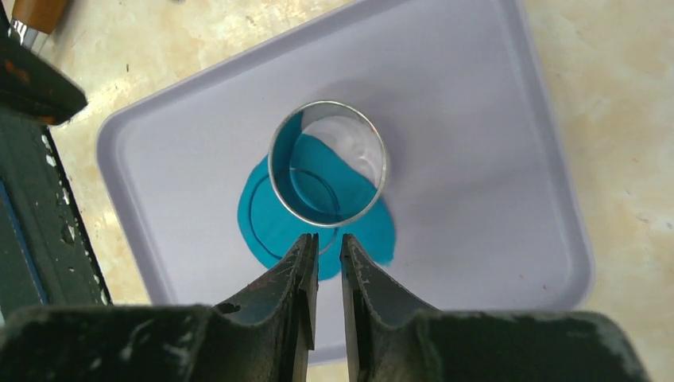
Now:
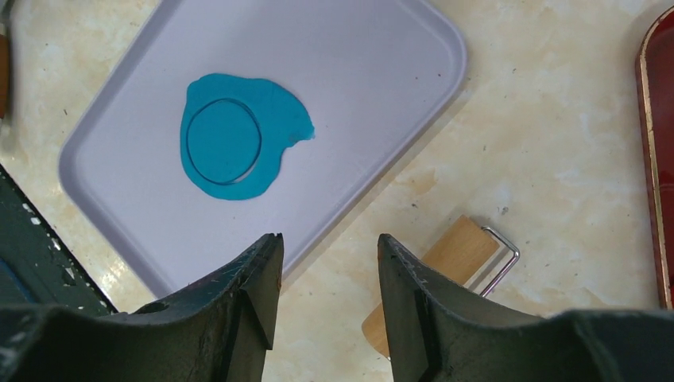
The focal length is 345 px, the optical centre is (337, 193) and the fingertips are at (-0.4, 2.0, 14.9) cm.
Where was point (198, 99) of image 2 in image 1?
[286, 156]
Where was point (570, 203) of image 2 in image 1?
out of view
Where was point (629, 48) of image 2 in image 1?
out of view
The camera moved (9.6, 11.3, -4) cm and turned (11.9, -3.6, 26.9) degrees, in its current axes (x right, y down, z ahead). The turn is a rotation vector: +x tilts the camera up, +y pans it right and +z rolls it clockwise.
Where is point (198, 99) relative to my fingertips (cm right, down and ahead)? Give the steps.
Same point in image 1: (286, 156)
Lens distortion: small
Corrected for the turn = (286, 156) rotated by (-11.9, 3.6, -26.9) degrees = (312, 247)
Shift in y = 247 - 99 = 148 px
Pixels from centre = 247 - 193 = 54 px
Depth = (focal length * move down - pixels from centre * move ahead) / shift = (345 * 11.3 - 54 * (-4)) / 148 = (3898.5 - (-216)) / 148 = 4114.5 / 148 = 27.8 cm
Right of the camera: about -11.3 cm
Down from the camera: about -7.7 cm
From the fingertips = (right, down, depth) - fingertips = (-11.3, -7.7, 27.8) - (-0.4, 2.0, 14.9) = (-10.9, -9.7, 12.9) cm
If I closed now, would that point be between the fingertips? no
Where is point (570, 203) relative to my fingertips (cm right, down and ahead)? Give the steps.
Same point in image 1: out of view, so can't triangulate
Depth by eye: about 22.2 cm
Right of the camera: about 15.2 cm
Down from the camera: about 0.6 cm
From the fingertips = (right, down, depth) - fingertips = (15.2, 0.6, 22.2) - (-0.4, 2.0, 14.9) = (15.6, -1.4, 7.3) cm
If I closed now, would that point be between the fingertips? no
